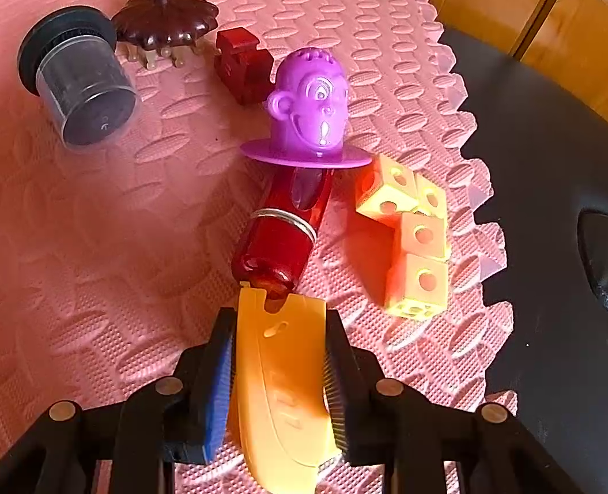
Question: Where in the image do you see the black-lidded jar, and how far from the camera (in mm)?
Answer: x=78, y=82, 118mm

Question: The spot at pixel x=83, y=151 or the purple-headed red toy located at x=302, y=163, farther from camera? Tell me briefly.
Answer: Probably the spot at pixel x=83, y=151.

Question: Can you see a red block? Yes or no?
Answer: yes

Question: Give a pixel on a brown scalp brush, and its distance along the optical axis in mm.
Answer: x=164, y=19, 156mm

